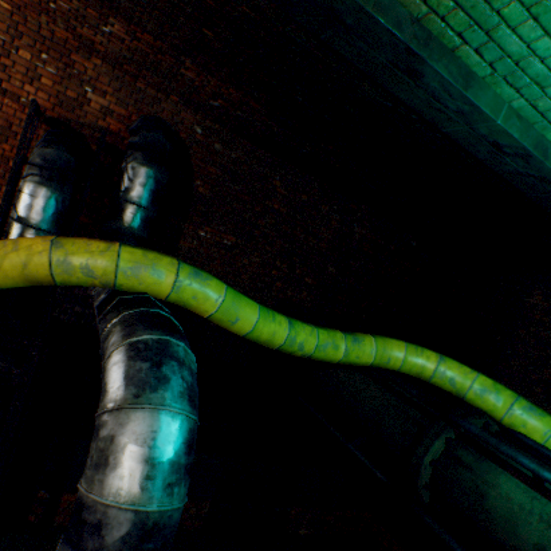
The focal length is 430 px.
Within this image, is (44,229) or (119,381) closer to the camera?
(119,381)

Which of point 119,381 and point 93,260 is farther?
point 93,260

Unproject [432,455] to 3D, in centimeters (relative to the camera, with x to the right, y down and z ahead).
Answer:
(167, 194, 431)

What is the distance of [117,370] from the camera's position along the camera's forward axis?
2.65 metres

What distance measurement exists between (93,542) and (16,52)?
621 centimetres

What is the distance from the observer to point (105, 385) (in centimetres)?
265

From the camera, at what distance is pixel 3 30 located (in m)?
5.95

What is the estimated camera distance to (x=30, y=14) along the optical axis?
588 centimetres

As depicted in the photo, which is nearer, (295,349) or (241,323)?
(241,323)

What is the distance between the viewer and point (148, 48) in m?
5.82

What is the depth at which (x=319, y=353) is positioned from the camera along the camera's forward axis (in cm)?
499

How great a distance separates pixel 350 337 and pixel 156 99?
457 cm

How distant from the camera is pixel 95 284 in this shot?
374 centimetres

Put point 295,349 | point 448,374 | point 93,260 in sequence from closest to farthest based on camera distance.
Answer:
point 93,260 < point 295,349 < point 448,374

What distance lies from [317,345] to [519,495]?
2.46 m

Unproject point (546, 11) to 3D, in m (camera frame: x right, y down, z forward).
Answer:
(1.43, -1.37, 2.43)

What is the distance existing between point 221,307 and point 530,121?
2935mm

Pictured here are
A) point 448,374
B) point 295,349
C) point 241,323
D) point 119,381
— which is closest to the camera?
point 119,381

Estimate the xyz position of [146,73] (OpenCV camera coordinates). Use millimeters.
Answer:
(-1777, -2725, 6387)

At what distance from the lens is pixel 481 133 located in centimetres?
340

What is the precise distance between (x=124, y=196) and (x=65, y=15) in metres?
2.21

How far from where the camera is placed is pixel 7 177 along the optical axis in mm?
6201

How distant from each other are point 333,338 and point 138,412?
3068 millimetres
